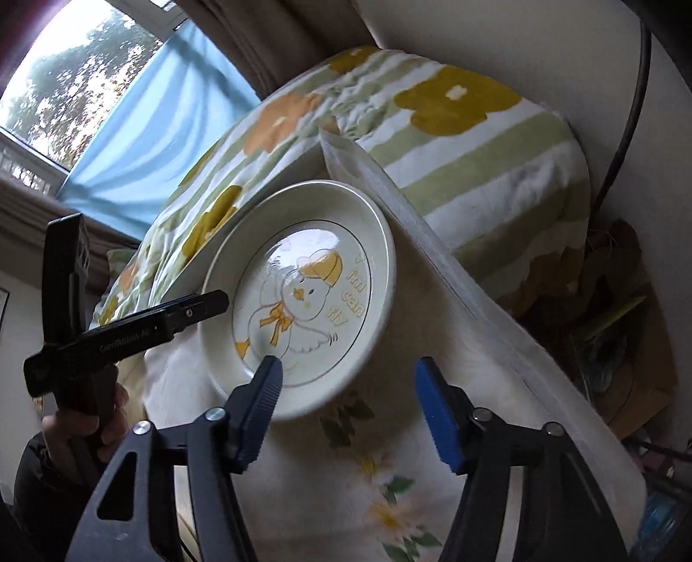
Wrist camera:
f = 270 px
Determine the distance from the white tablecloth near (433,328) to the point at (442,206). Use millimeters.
That's roughly 290 mm.
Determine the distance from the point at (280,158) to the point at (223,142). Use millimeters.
That's roughly 413 mm.
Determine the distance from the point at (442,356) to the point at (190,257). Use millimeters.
That's roughly 741 mm.
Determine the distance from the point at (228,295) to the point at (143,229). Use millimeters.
That's roughly 1522 mm.
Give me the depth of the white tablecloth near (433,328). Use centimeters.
Estimated at 14.7 cm.
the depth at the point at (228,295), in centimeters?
Looks like 21.7 cm.
